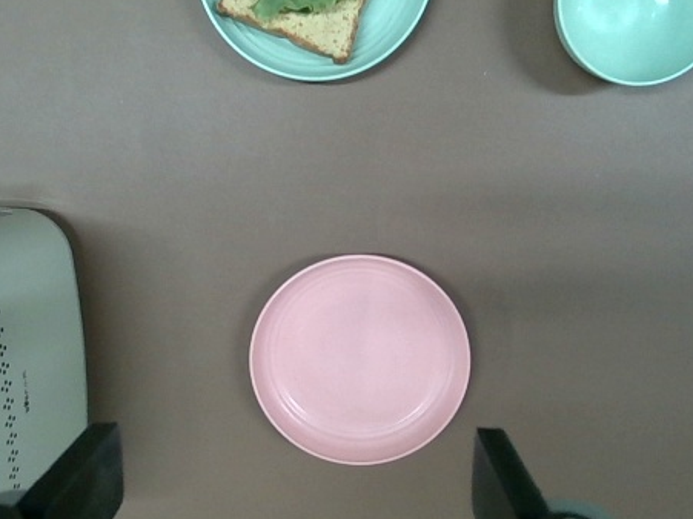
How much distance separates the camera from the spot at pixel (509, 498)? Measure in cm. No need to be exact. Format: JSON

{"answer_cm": 12}

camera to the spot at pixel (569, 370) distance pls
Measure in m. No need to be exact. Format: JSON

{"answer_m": 0.57}

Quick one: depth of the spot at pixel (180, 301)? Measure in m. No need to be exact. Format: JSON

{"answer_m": 0.55}

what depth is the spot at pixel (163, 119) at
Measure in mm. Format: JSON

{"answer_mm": 520}

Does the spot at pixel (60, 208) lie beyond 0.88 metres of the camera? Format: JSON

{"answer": false}

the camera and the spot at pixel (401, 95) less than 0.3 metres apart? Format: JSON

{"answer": false}

